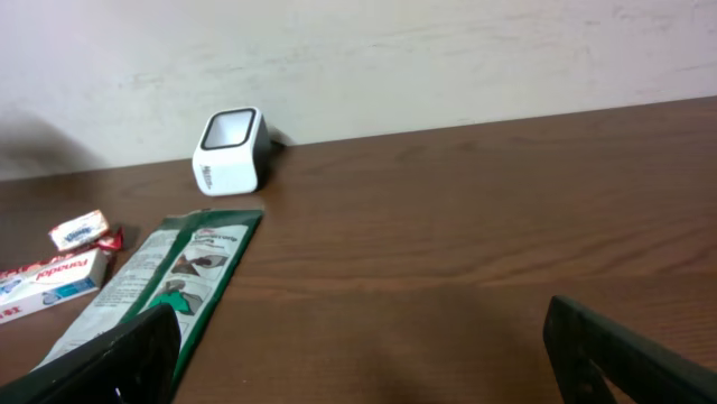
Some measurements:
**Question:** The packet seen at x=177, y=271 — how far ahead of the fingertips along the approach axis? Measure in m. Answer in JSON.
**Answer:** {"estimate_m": 0.226}

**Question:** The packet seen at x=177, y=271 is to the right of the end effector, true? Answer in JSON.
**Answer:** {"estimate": false}

